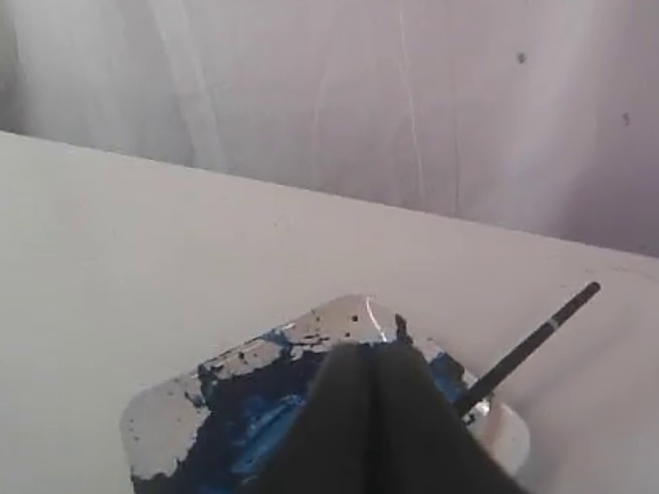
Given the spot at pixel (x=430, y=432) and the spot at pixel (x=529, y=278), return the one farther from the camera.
the spot at pixel (x=529, y=278)
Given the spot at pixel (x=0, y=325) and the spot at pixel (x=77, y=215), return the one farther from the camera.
the spot at pixel (x=77, y=215)
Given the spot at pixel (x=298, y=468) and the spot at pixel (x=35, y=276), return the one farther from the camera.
the spot at pixel (x=35, y=276)
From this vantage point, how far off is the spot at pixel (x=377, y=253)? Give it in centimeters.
77.5cm
